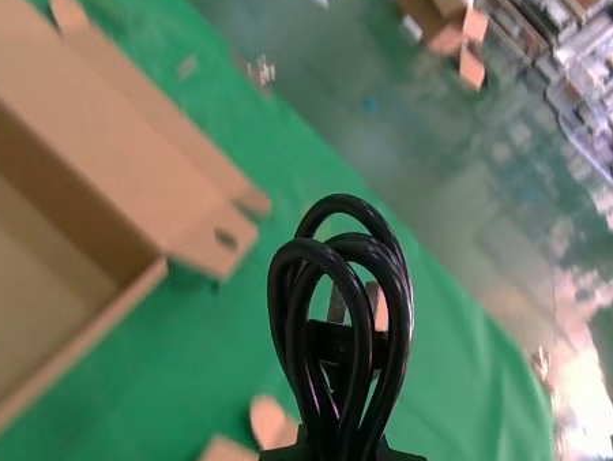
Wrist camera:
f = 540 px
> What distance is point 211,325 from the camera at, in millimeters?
About 452 millimeters
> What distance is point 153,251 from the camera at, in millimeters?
About 399 millimeters
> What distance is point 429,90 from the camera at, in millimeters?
About 4115 millimeters
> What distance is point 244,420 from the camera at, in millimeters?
About 419 millimeters
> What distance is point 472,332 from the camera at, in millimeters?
About 725 millimeters
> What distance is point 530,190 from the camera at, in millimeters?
About 4432 millimeters
